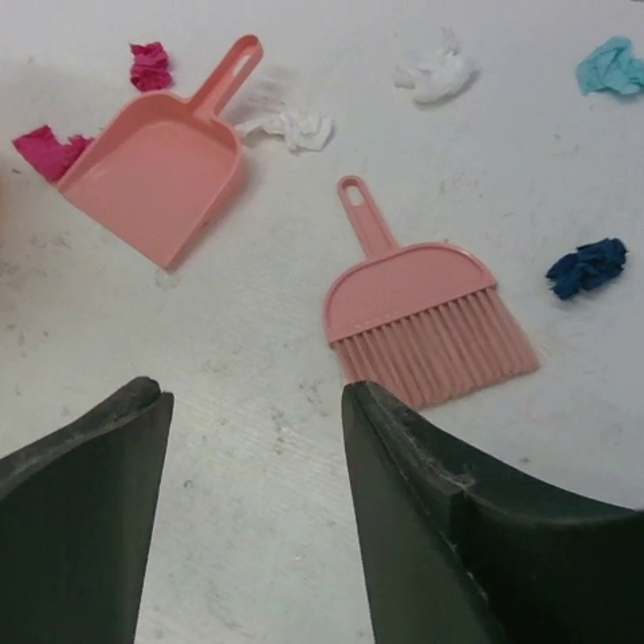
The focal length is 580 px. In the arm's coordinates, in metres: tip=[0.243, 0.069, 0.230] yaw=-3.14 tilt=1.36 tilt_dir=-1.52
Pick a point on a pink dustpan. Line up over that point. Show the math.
Pink dustpan: at (157, 175)
Going straight down, the gripper lands at: (335, 525)
Error right in the image ~ -0.137 m
Error up in the image ~ 0.292 m
Image right, in the arm's axes = (cos(yaw), sin(yaw)) = (cos(-3.14), sin(-3.14)) = (-1.000, -0.002)
Image up, in the arm's axes = (-sin(yaw), cos(yaw)) = (0.002, -1.000)
Move = error right * image right + error up * image up = -0.137 * (-1.000, -0.002) + 0.292 * (0.002, -1.000) = (0.138, -0.292) m
Goal = tip + move = (0.243, 0.069) + (0.138, -0.292) = (0.381, -0.223) m
Length of the move = sqrt(0.138**2 + (-0.292)**2) = 0.323 m
Lined up already (within 0.02 m)? 0.323 >= 0.02, so no
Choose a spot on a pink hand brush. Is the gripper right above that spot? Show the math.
Pink hand brush: at (425, 336)
Going straight down, the gripper lands at: (335, 525)
Error right in the image ~ 0.068 m
Error up in the image ~ 0.119 m
Image right, in the arm's axes = (cos(yaw), sin(yaw)) = (cos(-3.14), sin(-3.14)) = (-1.000, -0.002)
Image up, in the arm's axes = (-sin(yaw), cos(yaw)) = (0.002, -1.000)
Move = error right * image right + error up * image up = 0.068 * (-1.000, -0.002) + 0.119 * (0.002, -1.000) = (-0.068, -0.119) m
Goal = tip + move = (0.243, 0.069) + (-0.068, -0.119) = (0.175, -0.050) m
Length of the move = sqrt((-0.068)**2 + (-0.119)**2) = 0.137 m
Lined up (within 0.02 m)? 0.137 >= 0.02, so no
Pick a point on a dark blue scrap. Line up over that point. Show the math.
Dark blue scrap: at (588, 267)
Going straight down, the gripper lands at: (335, 525)
Error right in the image ~ 0.173 m
Error up in the image ~ 0.150 m
Image right, in the arm's axes = (cos(yaw), sin(yaw)) = (cos(-3.14), sin(-3.14)) = (-1.000, -0.002)
Image up, in the arm's axes = (-sin(yaw), cos(yaw)) = (0.002, -1.000)
Move = error right * image right + error up * image up = 0.173 * (-1.000, -0.002) + 0.150 * (0.002, -1.000) = (-0.173, -0.150) m
Goal = tip + move = (0.243, 0.069) + (-0.173, -0.150) = (0.070, -0.081) m
Length of the move = sqrt((-0.173)**2 + (-0.150)**2) = 0.229 m
Lined up already (within 0.02 m)? 0.229 >= 0.02, so no
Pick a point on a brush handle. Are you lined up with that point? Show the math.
Brush handle: at (377, 242)
Going straight down, the gripper lands at: (335, 525)
Error right in the image ~ 0.043 m
Error up in the image ~ 0.200 m
Image right, in the arm's axes = (cos(yaw), sin(yaw)) = (cos(-3.14), sin(-3.14)) = (-1.000, -0.002)
Image up, in the arm's axes = (-sin(yaw), cos(yaw)) = (0.002, -1.000)
Move = error right * image right + error up * image up = 0.043 * (-1.000, -0.002) + 0.200 * (0.002, -1.000) = (-0.043, -0.200) m
Goal = tip + move = (0.243, 0.069) + (-0.043, -0.200) = (0.200, -0.131) m
Length of the move = sqrt((-0.043)**2 + (-0.200)**2) = 0.205 m
Lined up (within 0.02 m)? 0.205 >= 0.02, so no
